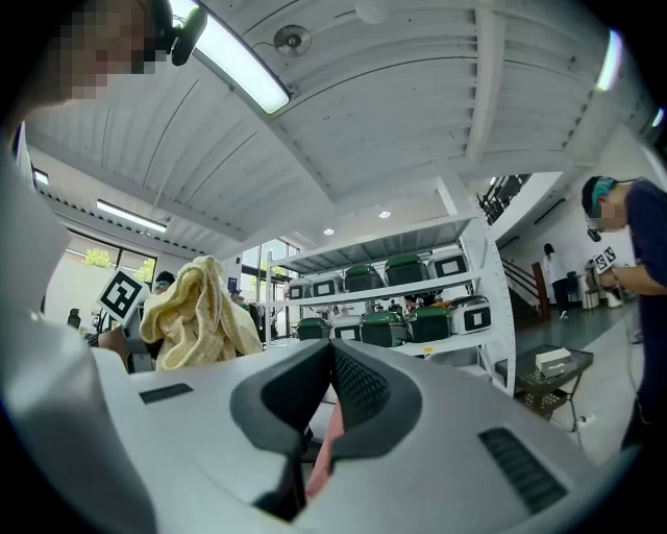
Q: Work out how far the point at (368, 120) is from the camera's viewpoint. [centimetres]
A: 111.7 cm.
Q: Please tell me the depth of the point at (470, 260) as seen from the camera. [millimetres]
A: 1188 mm.
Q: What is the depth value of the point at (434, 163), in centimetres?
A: 151.0 cm.
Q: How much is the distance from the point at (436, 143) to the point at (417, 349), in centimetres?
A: 196.2 cm.
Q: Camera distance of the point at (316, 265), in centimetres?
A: 180.9 cm.
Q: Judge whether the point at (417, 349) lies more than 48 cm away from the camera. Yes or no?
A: Yes.
